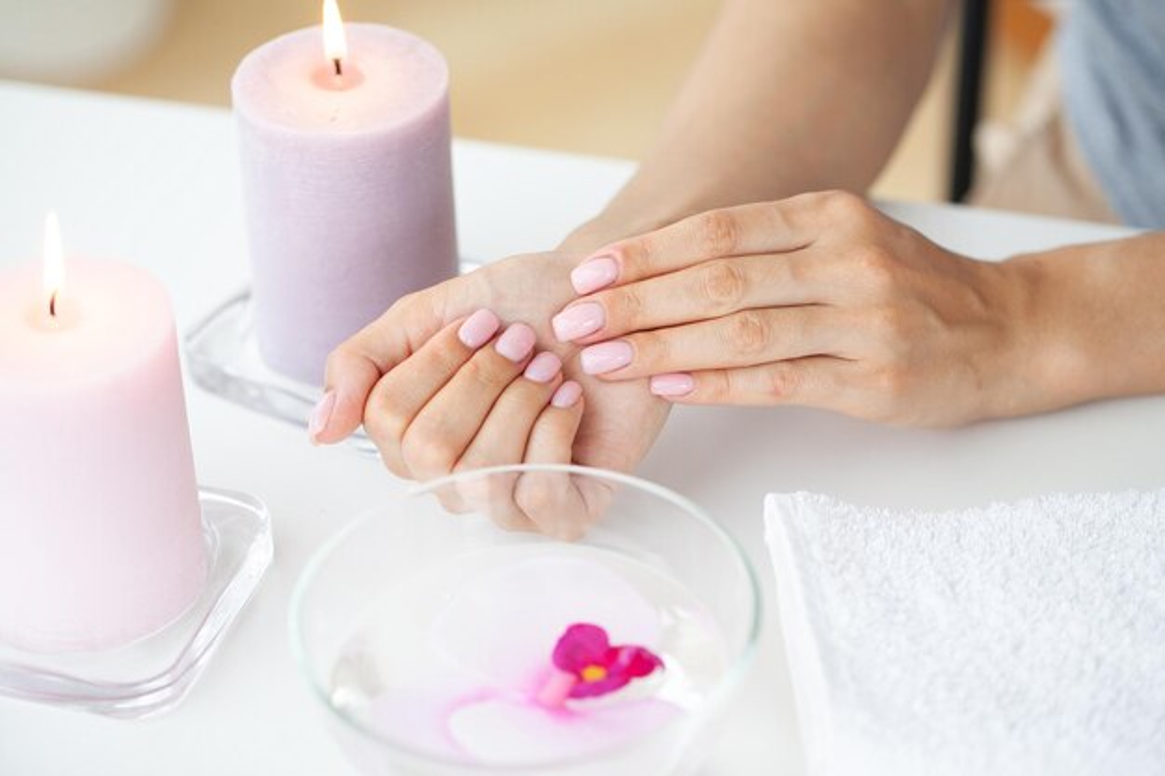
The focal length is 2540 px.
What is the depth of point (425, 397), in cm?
89.7
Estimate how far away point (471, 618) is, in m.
0.805
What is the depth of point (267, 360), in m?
0.981
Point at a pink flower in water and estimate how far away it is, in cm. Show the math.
Position in the image: (594, 665)
Endpoints: (538, 693), (654, 654)
Size in pixels = √((654 − 538)² + (693 − 654)²) = 122 px
Real size ≈ 3.7 cm
Depth = focal length × real size ÷ size in pixels = 2540 × 3.7 ÷ 122 = 77.0 cm
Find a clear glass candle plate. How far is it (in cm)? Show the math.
Position in the image: (248, 371)
Endpoints: (188, 334), (374, 445)
Size in pixels = √((374 − 188)² + (445 − 334)²) = 217 px
Real size ≈ 8.4 cm
Depth = focal length × real size ÷ size in pixels = 2540 × 8.4 ÷ 217 = 98.3 cm
